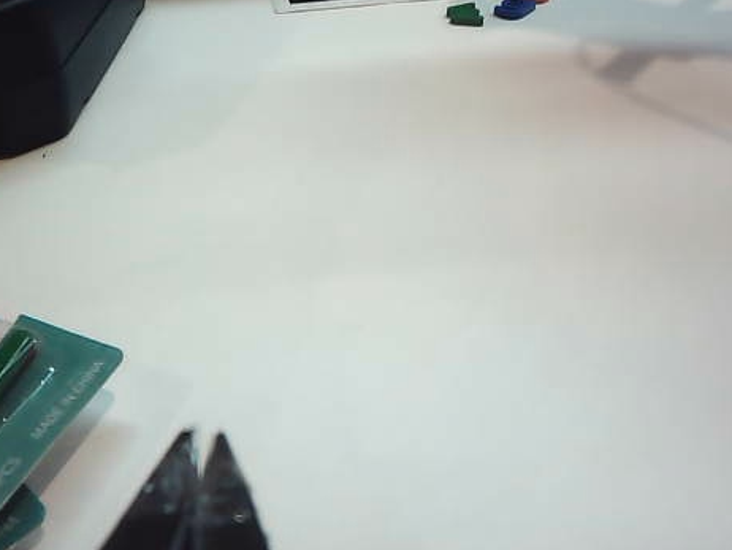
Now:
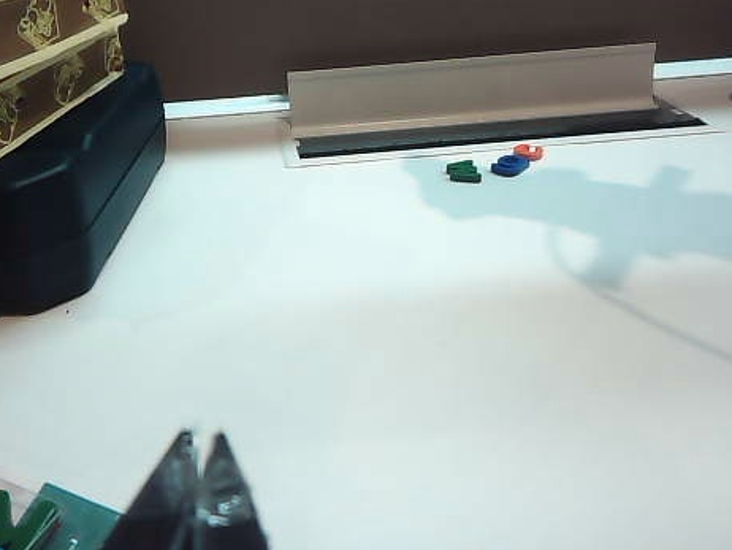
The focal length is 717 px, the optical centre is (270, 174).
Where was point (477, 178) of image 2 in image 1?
[479, 21]
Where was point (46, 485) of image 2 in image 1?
[22, 317]
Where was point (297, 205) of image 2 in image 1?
[286, 50]
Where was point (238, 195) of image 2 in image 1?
[224, 41]
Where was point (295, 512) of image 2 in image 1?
[283, 343]
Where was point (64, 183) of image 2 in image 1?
[31, 14]
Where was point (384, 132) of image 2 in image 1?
out of view
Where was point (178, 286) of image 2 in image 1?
[160, 130]
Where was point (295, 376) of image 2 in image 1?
[284, 216]
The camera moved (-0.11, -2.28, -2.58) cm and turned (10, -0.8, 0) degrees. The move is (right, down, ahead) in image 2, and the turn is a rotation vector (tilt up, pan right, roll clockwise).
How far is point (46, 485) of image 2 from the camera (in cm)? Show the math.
In image 1: (22, 317)
Lens distortion: small
Without the rotation = (22, 317) rotated by (-10, 0.8, 0) degrees = (21, 452)
Shift in y = 452 - 485 = -33 px
Pixels from centre = 452 - 174 = 278 px
Depth = (focal length · move down - pixels from centre · move ahead) / shift = (717 · (-2.28) - 278 · (-2.58)) / (-33) = (-1634.76 - (-717.24)) / (-33) = -917.52 / (-33) = 27.8 cm
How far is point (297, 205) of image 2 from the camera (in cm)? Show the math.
In image 1: (286, 50)
Lens distortion: small
Without the rotation = (286, 50) rotated by (-10, 0.8, 0) degrees = (296, 176)
Shift in y = 176 - 205 = -29 px
Pixels from centre = 176 - 174 = 2 px
Depth = (focal length · move down - pixels from centre · move ahead) / shift = (717 · (-2.28) - 2 · (-2.58)) / (-29) = (-1634.76 - (-5.16)) / (-29) = -1629.6 / (-29) = 56.2 cm
